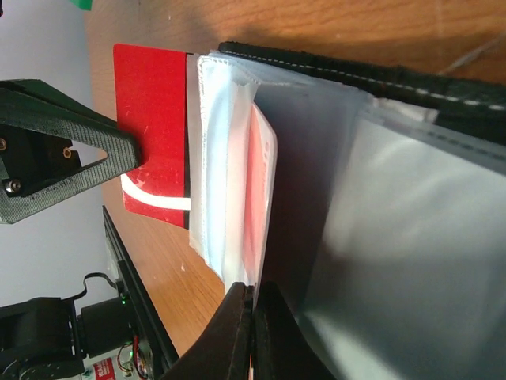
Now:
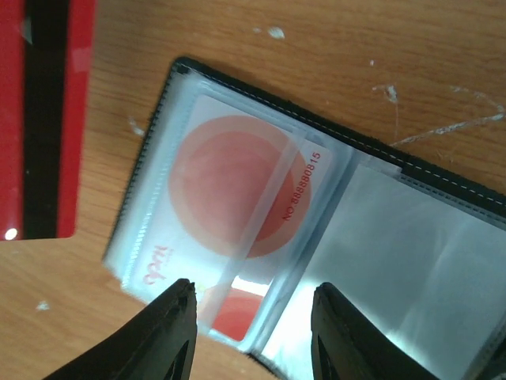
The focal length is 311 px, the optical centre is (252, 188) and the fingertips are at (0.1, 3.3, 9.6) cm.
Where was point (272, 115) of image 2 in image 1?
[262, 77]
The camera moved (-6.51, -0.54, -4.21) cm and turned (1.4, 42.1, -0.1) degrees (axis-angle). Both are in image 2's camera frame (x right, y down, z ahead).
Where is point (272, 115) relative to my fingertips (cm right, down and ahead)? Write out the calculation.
Match in image 1: (262, 77)
Lens distortion: small
Corrected for the turn = (262, 77) rotated by (-1.4, -42.1, 0.1) degrees = (-10, 53)
Shift in x = -10 - 272 = -282 px
Pixels from centre = -10 - 252 = -262 px
Depth = (focal length * move right - pixels from centre * move ahead) / shift = (311 * (-6.51) - (-262) * (-4.21)) / (-282) = (-2024.61 - 1103.02) / (-282) = -3127.63 / (-282) = 11.1 cm
Right of the camera = (x - centre x) * depth / focal length = (272 - 252) * 11.1 / 311 = 0.7 cm
Down from the camera = (y - centre y) * depth / focal length = (115 - 188) * 11.1 / 311 = -2.6 cm
From the fingertips = (right, down, depth) - fingertips = (0.7, -2.6, 11.1) - (0.1, 3.3, 9.6) = (0.6, -5.9, 1.5) cm
If I closed now, would that point be between the fingertips? no
